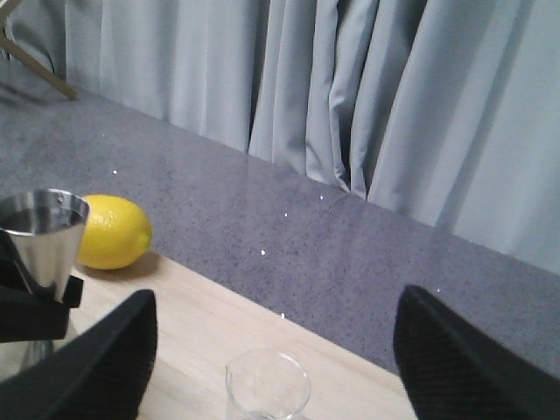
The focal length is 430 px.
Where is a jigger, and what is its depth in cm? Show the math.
Location: (41, 220)
Opposite edges: (22, 279), (50, 189)
Size in the image = sqrt((50 - 22)^2 + (279 - 189)^2) = 94 px
Physical size: about 5.0 cm
Distance from the camera = focal length * physical size / size in the image = 430 * 5.0 / 94 = 22.9 cm
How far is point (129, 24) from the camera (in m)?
0.793
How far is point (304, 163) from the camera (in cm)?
71.3
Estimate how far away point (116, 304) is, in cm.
36.4
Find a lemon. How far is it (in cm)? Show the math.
Location: (117, 235)
Opposite edges: (111, 268), (120, 197)
Size in the image = sqrt((120 - 111)^2 + (268 - 197)^2) = 72 px
Physical size: about 6.3 cm
Distance from the camera = focal length * physical size / size in the image = 430 * 6.3 / 72 = 37.6 cm
